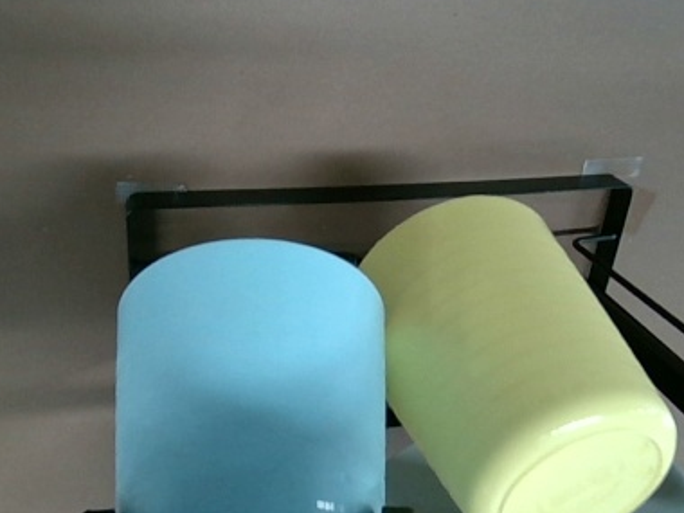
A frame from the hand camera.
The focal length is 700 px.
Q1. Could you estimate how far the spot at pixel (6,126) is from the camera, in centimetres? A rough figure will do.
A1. 25 cm

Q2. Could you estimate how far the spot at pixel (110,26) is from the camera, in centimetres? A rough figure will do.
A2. 25 cm

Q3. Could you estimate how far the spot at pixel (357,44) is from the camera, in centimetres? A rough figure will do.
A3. 28 cm

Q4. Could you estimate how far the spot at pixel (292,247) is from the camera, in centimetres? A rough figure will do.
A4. 16 cm

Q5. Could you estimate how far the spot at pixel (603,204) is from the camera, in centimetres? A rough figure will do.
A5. 35 cm

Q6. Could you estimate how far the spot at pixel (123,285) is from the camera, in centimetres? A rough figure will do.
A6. 30 cm

